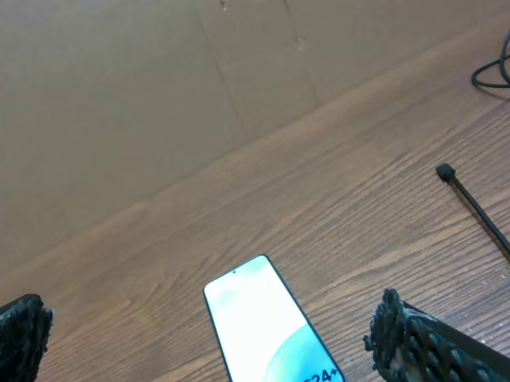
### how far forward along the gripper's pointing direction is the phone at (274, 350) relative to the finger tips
11.2 centimetres

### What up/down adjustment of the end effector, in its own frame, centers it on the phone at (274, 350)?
15.3 centimetres down

